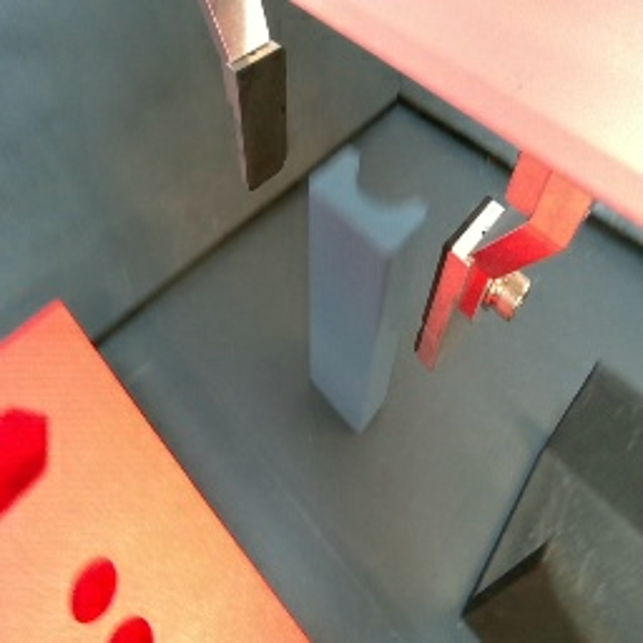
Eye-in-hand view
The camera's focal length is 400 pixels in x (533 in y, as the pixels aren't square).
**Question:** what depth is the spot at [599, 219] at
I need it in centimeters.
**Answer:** approximately 27.2 cm

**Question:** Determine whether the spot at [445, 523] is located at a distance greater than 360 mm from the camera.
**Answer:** no

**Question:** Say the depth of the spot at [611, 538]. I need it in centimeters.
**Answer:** approximately 17.6 cm

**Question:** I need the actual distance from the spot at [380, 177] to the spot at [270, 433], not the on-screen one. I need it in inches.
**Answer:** approximately 7.0 in

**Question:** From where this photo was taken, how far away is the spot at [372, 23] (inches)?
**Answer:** approximately 3.2 in

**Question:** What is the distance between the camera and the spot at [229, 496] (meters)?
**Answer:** approximately 0.192 m

